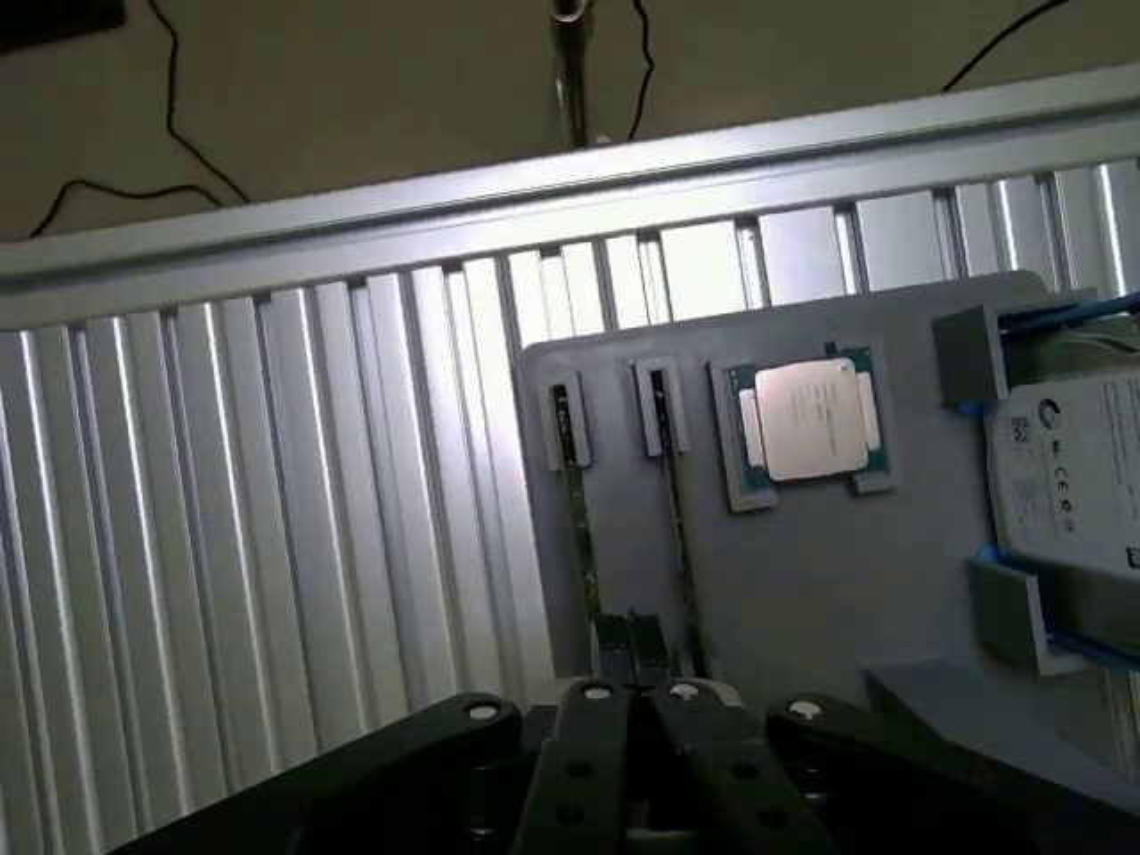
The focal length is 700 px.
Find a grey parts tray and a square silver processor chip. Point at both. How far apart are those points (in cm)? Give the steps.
Grey parts tray: at (825, 583), depth ≈ 26.9 cm
Square silver processor chip: at (809, 401), depth ≈ 25.6 cm
Offset across the image ≈ 7.0 cm
Depth offset = 26.9 - 25.6 = 1.3 cm
Total distance = √(offset across the image² + depth offset²) = √(7.0² + 1.3²) = 7.1 cm
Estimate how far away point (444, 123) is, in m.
1.135
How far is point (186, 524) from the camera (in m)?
0.287
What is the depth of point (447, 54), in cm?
114.1
